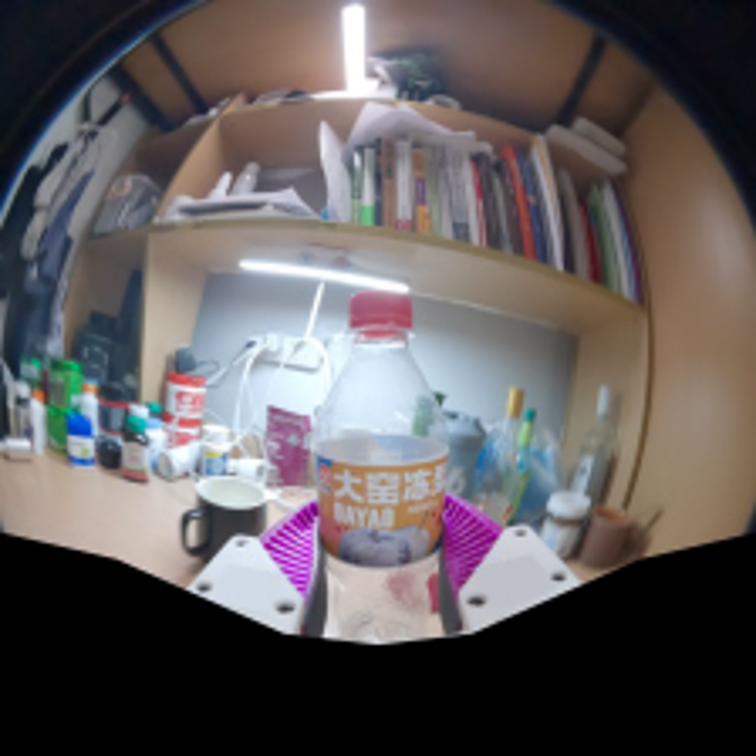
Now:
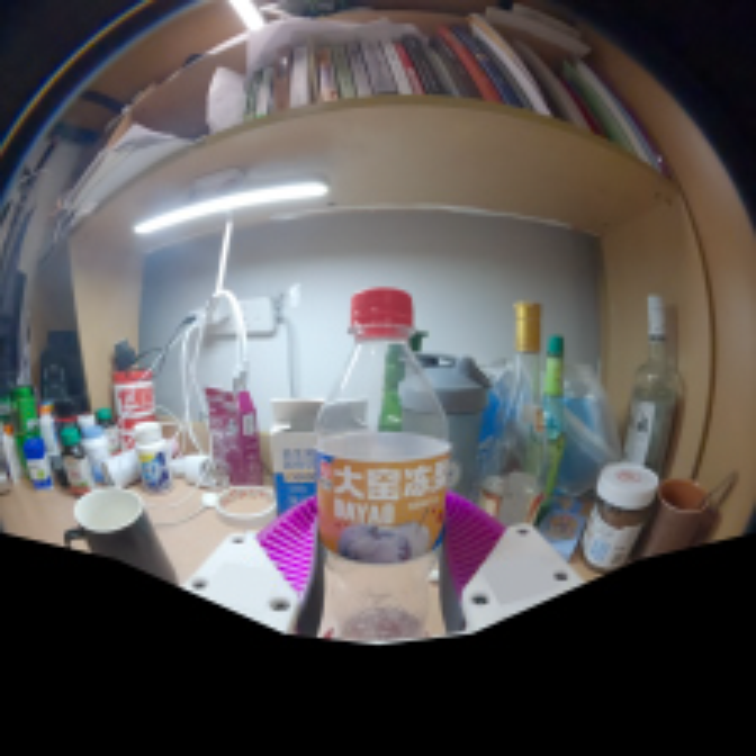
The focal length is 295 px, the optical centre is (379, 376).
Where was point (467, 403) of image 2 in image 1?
[472, 445]
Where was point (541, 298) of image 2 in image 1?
[526, 382]
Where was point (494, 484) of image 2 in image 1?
[480, 499]
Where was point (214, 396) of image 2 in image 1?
[275, 414]
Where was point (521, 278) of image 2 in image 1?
[513, 360]
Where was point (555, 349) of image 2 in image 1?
[529, 416]
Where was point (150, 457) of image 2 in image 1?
[217, 455]
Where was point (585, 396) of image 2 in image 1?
[545, 448]
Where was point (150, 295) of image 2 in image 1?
[207, 309]
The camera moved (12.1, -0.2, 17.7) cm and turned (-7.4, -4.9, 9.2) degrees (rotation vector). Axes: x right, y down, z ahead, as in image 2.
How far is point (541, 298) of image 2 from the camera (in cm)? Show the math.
Same point in image 1: (526, 382)
Lens distortion: too large to triangulate
Estimated depth ≈ 50.6 cm
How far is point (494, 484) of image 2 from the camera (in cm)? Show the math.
Same point in image 1: (480, 499)
Lens distortion: too large to triangulate
Estimated depth ≈ 28.7 cm
